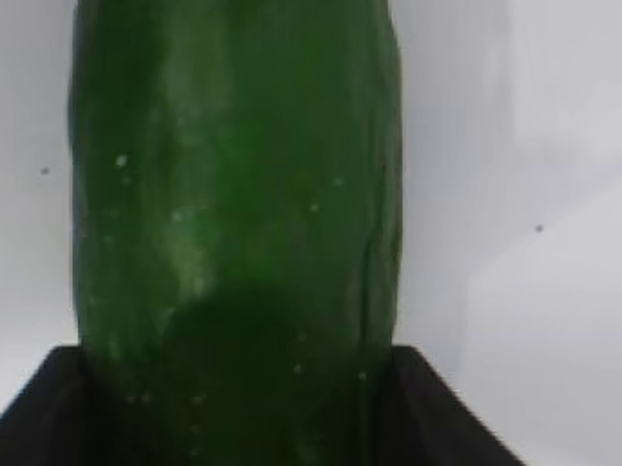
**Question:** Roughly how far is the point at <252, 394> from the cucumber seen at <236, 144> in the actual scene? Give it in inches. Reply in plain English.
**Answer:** Roughly 1.1 inches in a straight line.

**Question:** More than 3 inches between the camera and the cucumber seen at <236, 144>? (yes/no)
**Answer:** yes

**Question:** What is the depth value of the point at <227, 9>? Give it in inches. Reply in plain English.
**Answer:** Roughly 3.7 inches.

